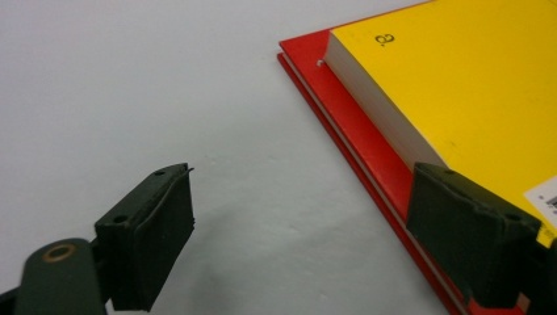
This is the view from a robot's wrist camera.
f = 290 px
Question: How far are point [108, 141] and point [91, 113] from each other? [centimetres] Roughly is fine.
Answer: 2

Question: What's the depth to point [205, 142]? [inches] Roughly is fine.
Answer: 5

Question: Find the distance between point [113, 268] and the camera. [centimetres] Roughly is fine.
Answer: 6

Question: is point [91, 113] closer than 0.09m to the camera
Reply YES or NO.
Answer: NO

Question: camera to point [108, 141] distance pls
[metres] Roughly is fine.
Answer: 0.13

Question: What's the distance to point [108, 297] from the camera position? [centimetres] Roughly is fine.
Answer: 6

